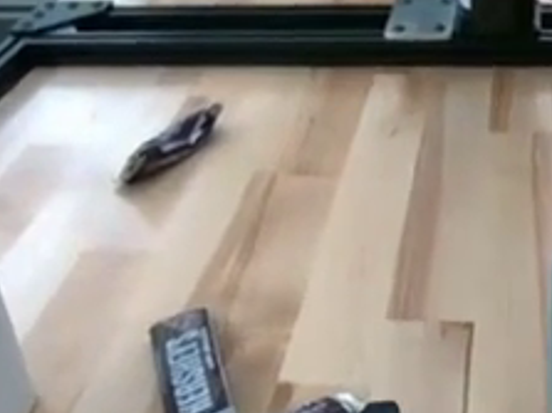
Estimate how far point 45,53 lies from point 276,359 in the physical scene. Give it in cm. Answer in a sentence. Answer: A string stretched from point 276,359 to point 45,53 would measure 40.0cm.
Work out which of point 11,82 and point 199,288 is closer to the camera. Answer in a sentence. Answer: Of point 11,82 and point 199,288, the lower depth value goes to point 199,288.
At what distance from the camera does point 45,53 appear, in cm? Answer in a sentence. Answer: The distance between the lens and point 45,53 is 68.9cm.
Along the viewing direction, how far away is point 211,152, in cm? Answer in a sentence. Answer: Along the camera's viewing axis, point 211,152 is 54.7cm out.
